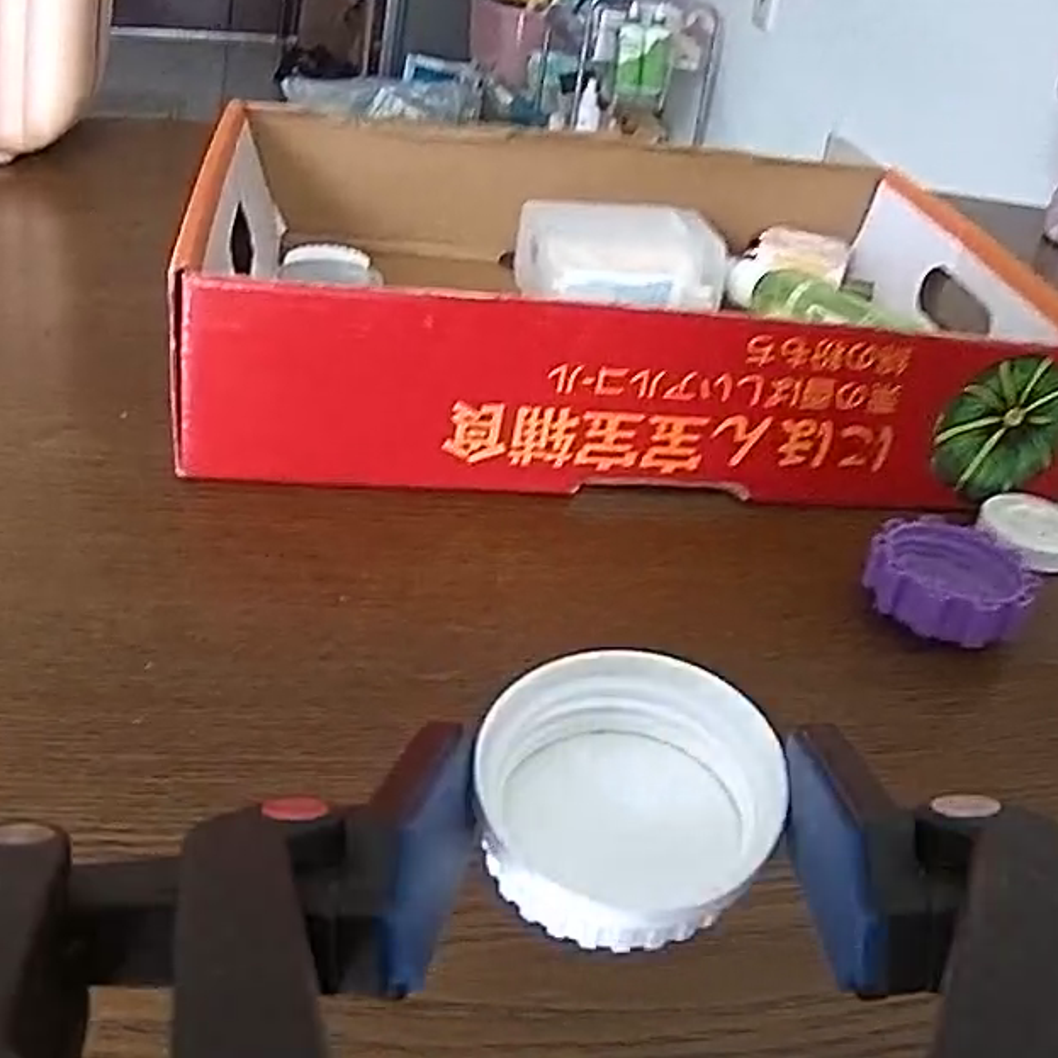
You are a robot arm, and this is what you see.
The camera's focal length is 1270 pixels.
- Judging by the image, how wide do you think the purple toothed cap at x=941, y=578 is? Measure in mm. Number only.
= 51
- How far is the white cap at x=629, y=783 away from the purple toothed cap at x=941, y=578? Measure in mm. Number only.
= 240
